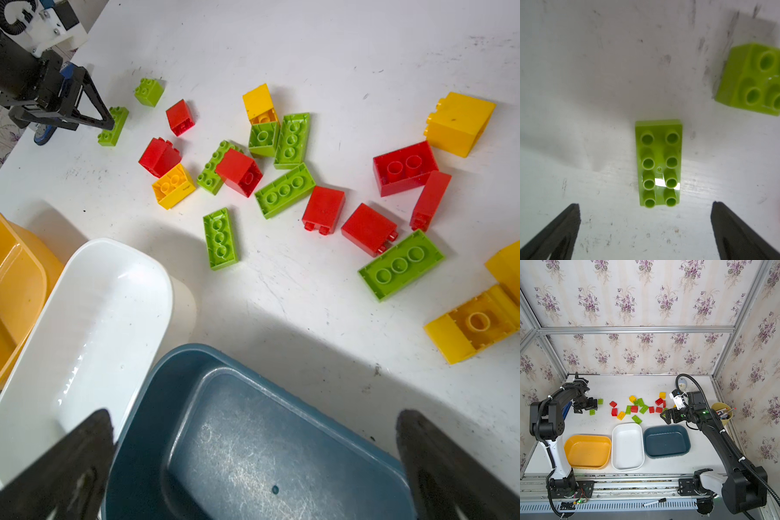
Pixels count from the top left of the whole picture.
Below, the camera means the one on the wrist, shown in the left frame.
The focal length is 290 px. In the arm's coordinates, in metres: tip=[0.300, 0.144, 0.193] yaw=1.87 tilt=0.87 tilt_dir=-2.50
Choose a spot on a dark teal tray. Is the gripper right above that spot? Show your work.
Dark teal tray: at (236, 450)
Spot straight below the gripper: (326, 387)
Error right in the image: about -0.084 m
Error up in the image: about -0.051 m
Image right, in the arm's axes = (cos(yaw), sin(yaw)) = (cos(1.87), sin(1.87)) = (-0.295, 0.956)
Image up, in the arm's axes = (-sin(yaw), cos(yaw)) = (-0.956, -0.295)
Move = error right * image right + error up * image up = -0.084 * (-0.295, 0.956) + (-0.051) * (-0.956, -0.295) = (0.074, -0.065) m
Target = tip + move = (0.300, 0.144) + (0.074, -0.065) = (0.374, 0.079) m
Length of the move = sqrt(0.074^2 + (-0.065)^2) = 0.098 m
Lined up (within 0.02 m)? 0.098 >= 0.02, so no
